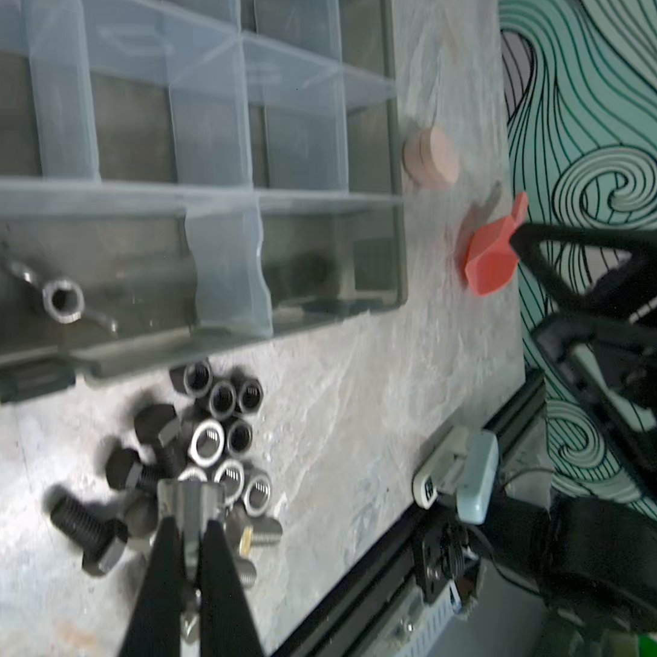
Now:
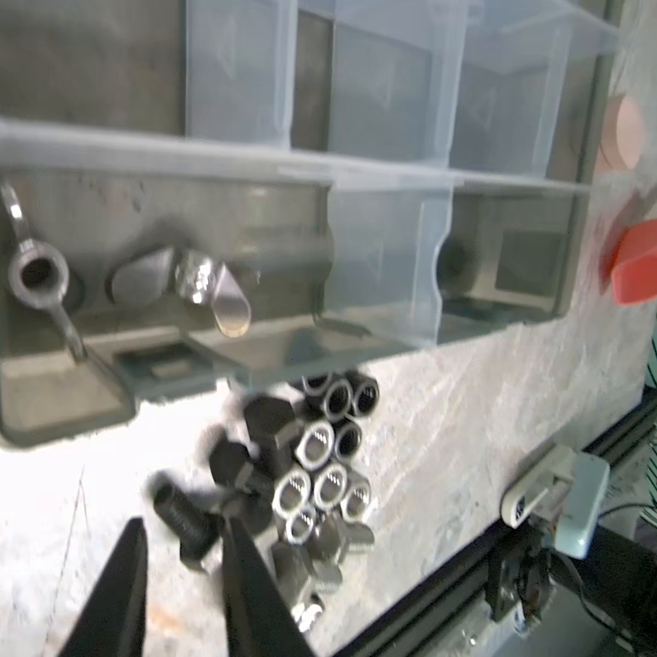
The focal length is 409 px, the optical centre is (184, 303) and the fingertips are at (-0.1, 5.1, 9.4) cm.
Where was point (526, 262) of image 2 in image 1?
[372, 265]
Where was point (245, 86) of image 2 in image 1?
[70, 136]
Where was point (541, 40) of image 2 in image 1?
[328, 91]
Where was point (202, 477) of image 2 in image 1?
[99, 486]
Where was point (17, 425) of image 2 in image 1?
out of view
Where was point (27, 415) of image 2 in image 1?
out of view
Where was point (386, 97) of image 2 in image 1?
[208, 140]
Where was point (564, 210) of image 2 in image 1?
[389, 218]
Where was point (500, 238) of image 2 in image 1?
[351, 248]
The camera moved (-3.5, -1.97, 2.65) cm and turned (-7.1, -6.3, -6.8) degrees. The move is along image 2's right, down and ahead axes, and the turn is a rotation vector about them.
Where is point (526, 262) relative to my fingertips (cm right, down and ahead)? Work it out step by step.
Match in image 1: (372, 265)
Lens distortion: small
Corrected for the turn = (372, 265) rotated by (7.1, 6.3, 6.8) degrees = (440, 236)
Parallax in x = 440 - 526 = -86 px
Pixels from centre = 440 - 184 = 256 px
Depth = (focal length * move right - pixels from centre * move ahead) / parallax = (409 * (-3.5) - 256 * 2.65) / (-86) = (-1431.5 - 678.4) / (-86) = -2109.9 / (-86) = 24.5 cm
Right of the camera ≈ 20.6 cm
Down from the camera ≈ -2.3 cm
From the fingertips = (right, down, depth) - fingertips = (20.6, -2.3, 24.5) - (-0.1, 5.1, 9.4) = (20.7, -7.4, 15.1) cm
Is that point where the fingertips would close? no
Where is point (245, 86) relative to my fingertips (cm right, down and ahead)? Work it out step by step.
Match in image 1: (70, 136)
Lens distortion: small
Corrected for the turn = (70, 136) rotated by (7.1, 6.3, 6.8) degrees = (136, 68)
Parallax in x = 136 - 245 = -109 px
Pixels from centre = 136 - 184 = -48 px
Depth = (focal length * move right - pixels from centre * move ahead) / parallax = (409 * (-3.5) - (-48) * 2.65) / (-109) = (-1431.5 - (-127.2)) / (-109) = -1304.3 / (-109) = 12.0 cm
Right of the camera ≈ 1.8 cm
Down from the camera ≈ -5.9 cm
From the fingertips = (right, down, depth) - fingertips = (1.8, -5.9, 12.0) - (-0.1, 5.1, 9.4) = (1.9, -11.0, 2.6) cm
Is that point where the fingertips would close? no
